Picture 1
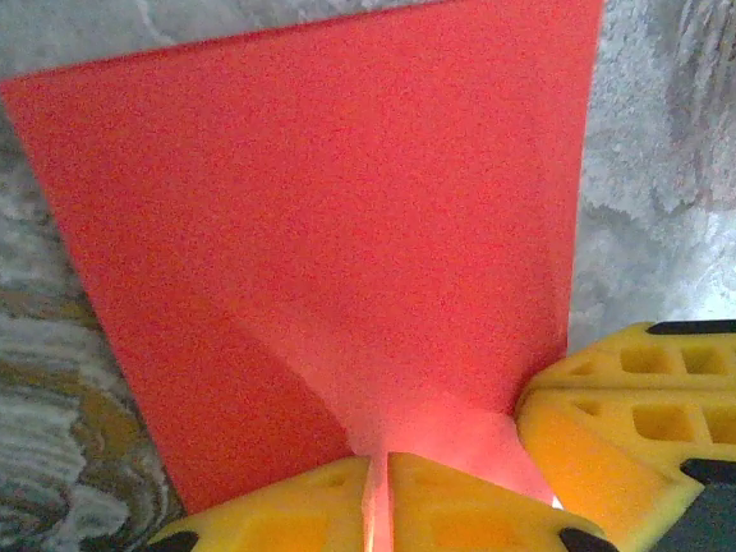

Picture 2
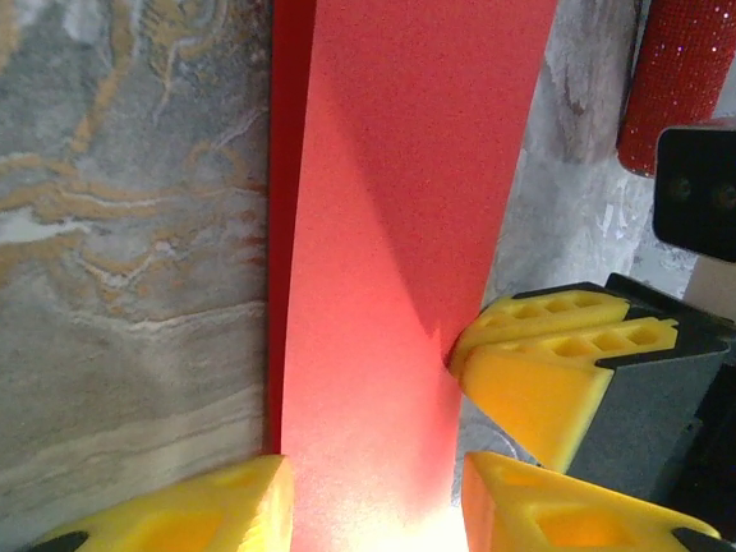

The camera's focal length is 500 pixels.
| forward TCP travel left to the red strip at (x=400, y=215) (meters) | 0.034 |
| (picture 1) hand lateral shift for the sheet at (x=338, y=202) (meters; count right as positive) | -0.005 |
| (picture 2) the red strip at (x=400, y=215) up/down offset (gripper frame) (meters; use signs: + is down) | -0.040 |
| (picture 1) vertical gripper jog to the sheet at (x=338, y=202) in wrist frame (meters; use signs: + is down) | -0.053 |
